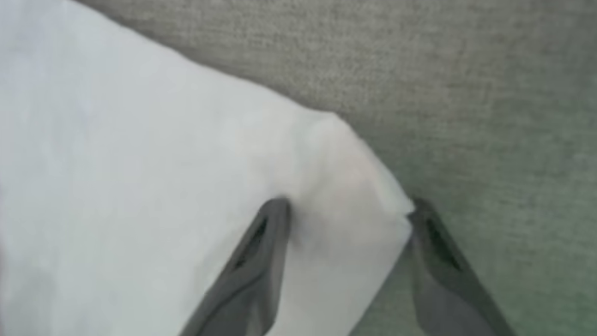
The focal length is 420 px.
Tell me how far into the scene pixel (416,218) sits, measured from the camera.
8.7 centimeters, roughly.
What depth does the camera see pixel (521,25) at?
Around 7.9 centimeters.
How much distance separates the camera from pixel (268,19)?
Looks like 9.3 centimeters.
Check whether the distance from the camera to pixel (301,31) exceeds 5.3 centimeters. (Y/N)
Y
